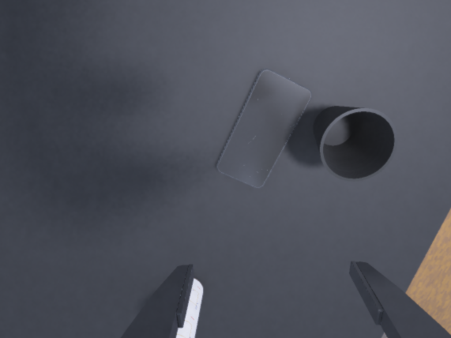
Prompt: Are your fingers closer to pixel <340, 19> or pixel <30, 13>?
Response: That would be pixel <340, 19>.

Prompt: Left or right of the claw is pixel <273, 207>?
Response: I'd say right.

